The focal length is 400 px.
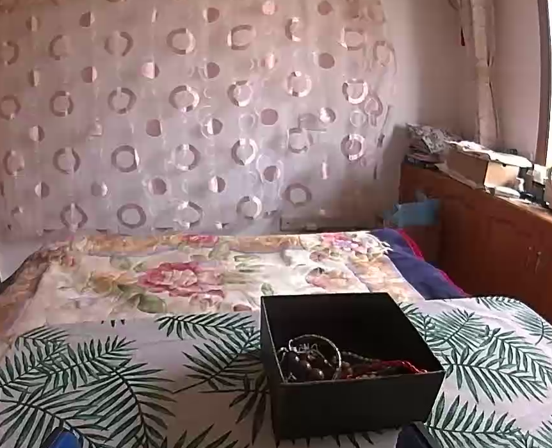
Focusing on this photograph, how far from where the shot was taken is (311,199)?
2.281m

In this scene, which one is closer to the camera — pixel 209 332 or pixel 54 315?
pixel 209 332

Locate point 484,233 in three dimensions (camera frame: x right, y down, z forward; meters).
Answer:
(0.968, -0.003, 1.660)

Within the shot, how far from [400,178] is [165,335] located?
220.7 centimetres

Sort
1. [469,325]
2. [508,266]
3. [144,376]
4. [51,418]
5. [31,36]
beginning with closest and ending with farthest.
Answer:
[51,418] → [144,376] → [469,325] → [508,266] → [31,36]

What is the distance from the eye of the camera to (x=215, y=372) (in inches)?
13.16

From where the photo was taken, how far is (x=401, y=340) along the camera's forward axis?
13.07 inches

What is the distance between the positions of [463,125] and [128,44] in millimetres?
1912

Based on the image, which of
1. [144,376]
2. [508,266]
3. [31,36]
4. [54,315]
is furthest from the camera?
[31,36]

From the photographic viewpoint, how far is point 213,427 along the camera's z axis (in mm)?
269

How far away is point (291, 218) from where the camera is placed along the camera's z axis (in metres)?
2.297

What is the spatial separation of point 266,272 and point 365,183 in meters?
1.267

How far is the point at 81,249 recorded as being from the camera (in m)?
1.287

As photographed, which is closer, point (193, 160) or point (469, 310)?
point (469, 310)

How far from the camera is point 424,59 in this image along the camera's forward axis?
219.5 centimetres

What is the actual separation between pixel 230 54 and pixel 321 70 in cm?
49.2

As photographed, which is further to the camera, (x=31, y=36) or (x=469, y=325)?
(x=31, y=36)

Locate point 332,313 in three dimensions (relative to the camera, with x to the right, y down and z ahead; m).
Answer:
(0.055, 0.085, 0.368)

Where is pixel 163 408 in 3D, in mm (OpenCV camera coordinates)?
(-91, 147, 284)

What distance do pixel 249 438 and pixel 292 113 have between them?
203.3cm

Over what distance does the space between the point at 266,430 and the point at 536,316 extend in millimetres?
426

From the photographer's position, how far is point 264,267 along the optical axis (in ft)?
4.237

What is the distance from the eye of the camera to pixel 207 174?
2126 mm
